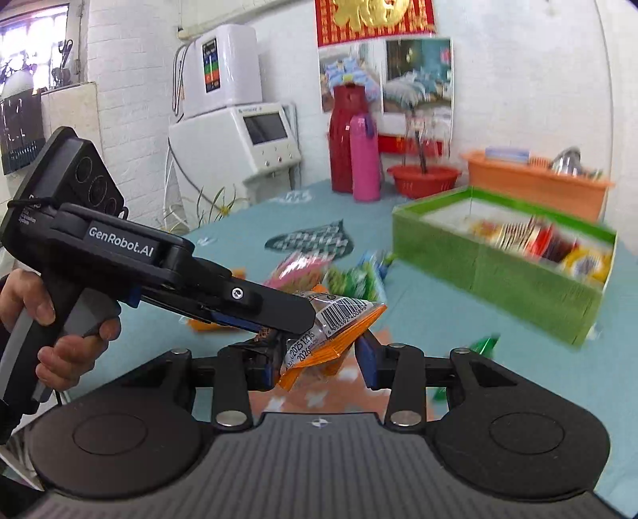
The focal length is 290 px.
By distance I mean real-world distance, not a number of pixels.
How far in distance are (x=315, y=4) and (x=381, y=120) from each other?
0.439 m

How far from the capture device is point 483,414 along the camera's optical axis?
2.07 inches

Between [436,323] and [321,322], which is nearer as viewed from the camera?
[321,322]

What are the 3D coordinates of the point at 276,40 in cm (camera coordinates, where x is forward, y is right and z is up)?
(78.1, -14.9, 72.5)

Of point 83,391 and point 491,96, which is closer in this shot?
point 83,391

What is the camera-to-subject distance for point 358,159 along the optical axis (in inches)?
24.10

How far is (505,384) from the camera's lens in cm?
6.6

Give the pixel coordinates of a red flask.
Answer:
[347,139]

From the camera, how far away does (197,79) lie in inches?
30.08

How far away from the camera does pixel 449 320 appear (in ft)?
0.872

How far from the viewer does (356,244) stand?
1.469 ft

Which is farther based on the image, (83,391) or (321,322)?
(83,391)

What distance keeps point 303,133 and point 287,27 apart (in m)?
0.378

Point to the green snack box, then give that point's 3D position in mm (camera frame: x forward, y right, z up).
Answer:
[498, 275], at (255, 173, -15)

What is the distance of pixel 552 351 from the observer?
0.656 ft

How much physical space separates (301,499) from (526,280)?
27.2 centimetres

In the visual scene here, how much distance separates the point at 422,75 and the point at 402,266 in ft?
1.760

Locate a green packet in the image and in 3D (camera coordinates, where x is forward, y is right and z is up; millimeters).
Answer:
(351, 279), at (297, 30, -20)

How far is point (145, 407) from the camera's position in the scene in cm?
5.3

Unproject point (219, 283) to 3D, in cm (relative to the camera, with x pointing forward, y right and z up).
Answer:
(10.7, -3.8, -0.9)
